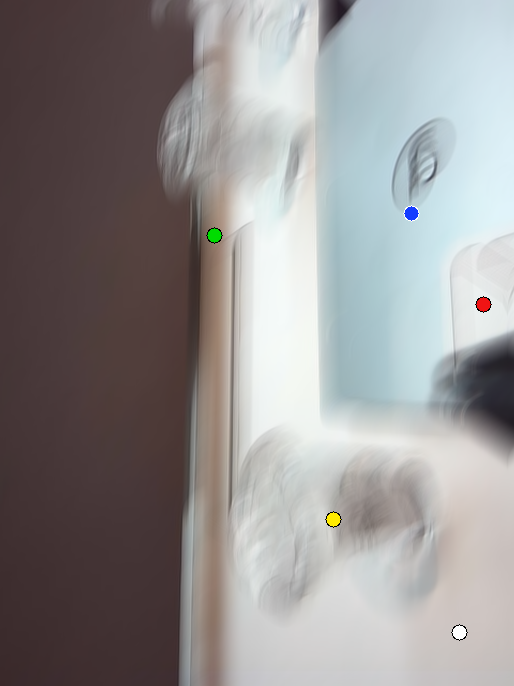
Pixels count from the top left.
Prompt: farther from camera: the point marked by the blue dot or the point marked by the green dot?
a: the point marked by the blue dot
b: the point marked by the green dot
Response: b

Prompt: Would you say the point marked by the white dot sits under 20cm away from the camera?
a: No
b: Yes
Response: a

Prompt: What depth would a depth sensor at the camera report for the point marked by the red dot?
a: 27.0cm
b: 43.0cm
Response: a

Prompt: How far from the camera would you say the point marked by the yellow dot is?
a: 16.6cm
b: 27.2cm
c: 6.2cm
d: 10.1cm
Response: b

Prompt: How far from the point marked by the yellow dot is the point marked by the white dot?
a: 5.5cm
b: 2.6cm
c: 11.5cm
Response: c

